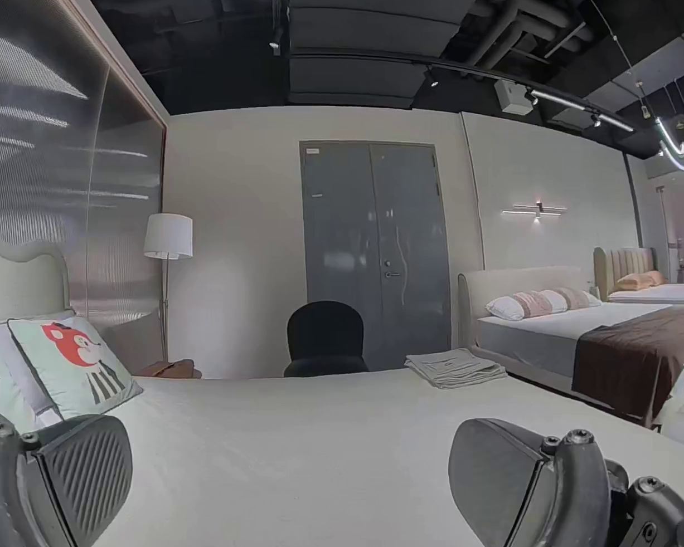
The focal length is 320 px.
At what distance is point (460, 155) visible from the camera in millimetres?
3240

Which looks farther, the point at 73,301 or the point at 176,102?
the point at 176,102

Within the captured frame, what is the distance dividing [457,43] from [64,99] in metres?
3.880

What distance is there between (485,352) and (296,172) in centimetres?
242.2

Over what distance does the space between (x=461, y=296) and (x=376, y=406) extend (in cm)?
239.3

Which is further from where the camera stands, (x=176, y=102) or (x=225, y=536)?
(x=176, y=102)

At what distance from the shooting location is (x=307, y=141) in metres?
2.938

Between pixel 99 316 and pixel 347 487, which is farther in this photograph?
pixel 99 316

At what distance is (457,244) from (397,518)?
304.2 centimetres

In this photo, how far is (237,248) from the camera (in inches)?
108.11

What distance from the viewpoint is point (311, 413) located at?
35.56 inches

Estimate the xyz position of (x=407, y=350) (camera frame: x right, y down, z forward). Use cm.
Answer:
(65.1, 74.6, 303.4)

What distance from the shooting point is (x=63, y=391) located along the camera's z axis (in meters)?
0.624

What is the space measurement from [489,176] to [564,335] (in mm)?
2120

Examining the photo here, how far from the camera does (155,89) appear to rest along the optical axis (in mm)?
2701

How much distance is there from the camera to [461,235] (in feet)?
10.432

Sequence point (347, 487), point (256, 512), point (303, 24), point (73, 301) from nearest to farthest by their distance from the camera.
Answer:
point (256, 512), point (347, 487), point (73, 301), point (303, 24)

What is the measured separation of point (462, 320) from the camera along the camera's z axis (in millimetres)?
3044

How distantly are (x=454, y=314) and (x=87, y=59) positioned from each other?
375.2 centimetres

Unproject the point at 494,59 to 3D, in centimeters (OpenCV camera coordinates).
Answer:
(190.5, -249.0, 295.2)

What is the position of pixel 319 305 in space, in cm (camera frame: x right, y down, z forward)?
(-14.8, 21.2, 207.8)

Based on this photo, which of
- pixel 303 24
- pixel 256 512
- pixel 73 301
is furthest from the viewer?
pixel 303 24

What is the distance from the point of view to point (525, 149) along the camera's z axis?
3.400 m
